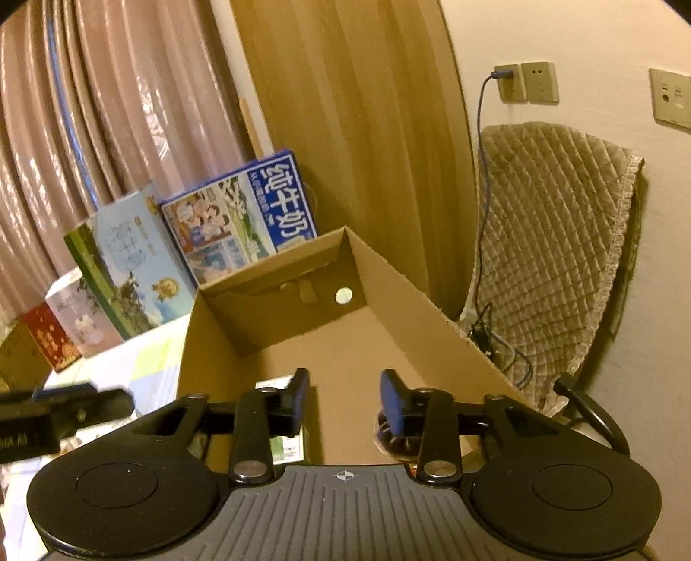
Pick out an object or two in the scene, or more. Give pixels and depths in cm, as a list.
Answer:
- quilted cushion cover (553, 242): 53.7 cm

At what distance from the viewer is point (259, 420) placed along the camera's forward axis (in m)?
0.078

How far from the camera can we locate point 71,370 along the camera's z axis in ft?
1.818

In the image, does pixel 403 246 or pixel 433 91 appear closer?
pixel 433 91

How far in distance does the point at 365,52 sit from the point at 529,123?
38.6 centimetres

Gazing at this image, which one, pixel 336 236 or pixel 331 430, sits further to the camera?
pixel 336 236

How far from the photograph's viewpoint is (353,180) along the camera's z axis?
71.0 cm

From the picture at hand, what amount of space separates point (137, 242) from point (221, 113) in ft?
3.258

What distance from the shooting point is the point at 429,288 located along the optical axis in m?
0.928

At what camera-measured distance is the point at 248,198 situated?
0.570m

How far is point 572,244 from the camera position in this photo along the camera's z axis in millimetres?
488

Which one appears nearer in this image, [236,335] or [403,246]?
[236,335]

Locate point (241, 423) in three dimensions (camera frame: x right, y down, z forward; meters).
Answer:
(-0.026, 0.032, 0.075)

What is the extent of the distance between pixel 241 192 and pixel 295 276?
0.837 ft

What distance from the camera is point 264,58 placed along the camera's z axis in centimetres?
52.0

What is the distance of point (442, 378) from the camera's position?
0.274 meters

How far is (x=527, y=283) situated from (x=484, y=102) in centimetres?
44.8

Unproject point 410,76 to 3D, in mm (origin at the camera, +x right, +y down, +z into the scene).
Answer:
(158, -527, 625)
